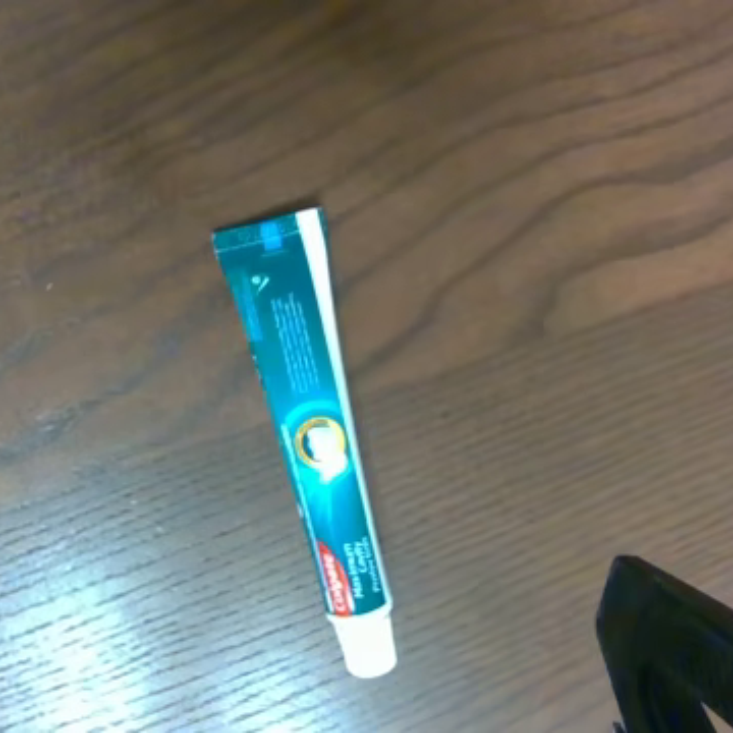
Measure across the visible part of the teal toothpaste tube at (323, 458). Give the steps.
Actual size ~ 14.5 cm
Edge pixels: (265, 221), (376, 674)
Apparent size = sqrt((376 - 265)**2 + (674 - 221)**2) = 466 px
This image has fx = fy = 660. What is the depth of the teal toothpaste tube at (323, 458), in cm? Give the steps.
Depth = focal length * actual size / apparent size = 660 * 14.5 / 466 = 20.5 cm
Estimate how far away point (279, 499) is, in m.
0.217
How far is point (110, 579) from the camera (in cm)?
21.6
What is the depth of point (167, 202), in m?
0.201
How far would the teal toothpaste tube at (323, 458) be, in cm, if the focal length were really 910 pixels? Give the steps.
Depth = focal length * actual size / apparent size = 910 * 14.5 / 466 = 28.3 cm
